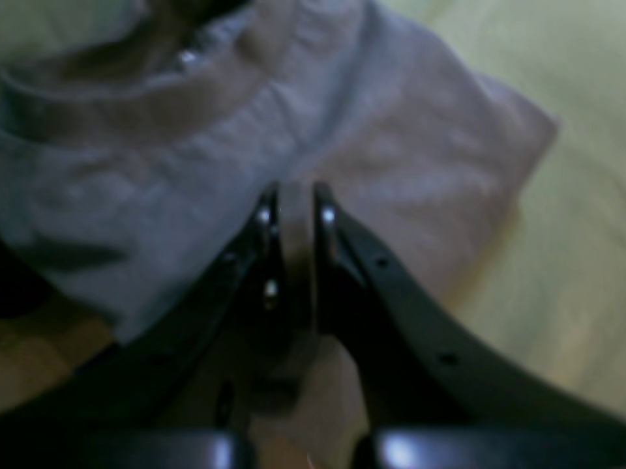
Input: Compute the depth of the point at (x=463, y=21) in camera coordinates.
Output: I'd estimate 21.2 cm.
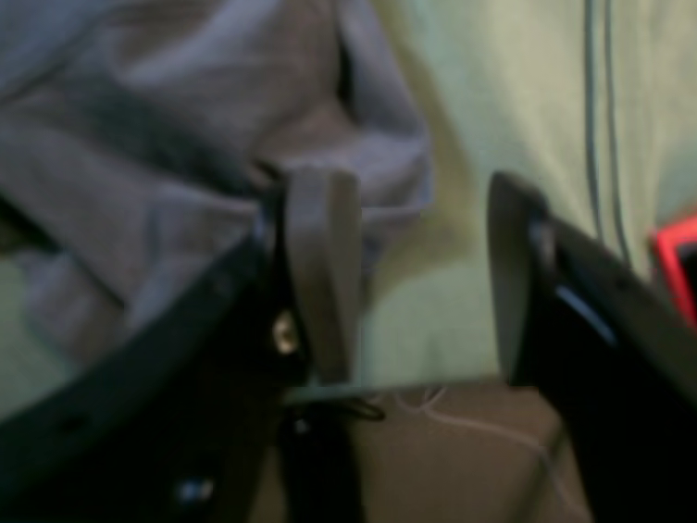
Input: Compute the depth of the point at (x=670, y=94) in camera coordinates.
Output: I'd estimate 15.4 cm.
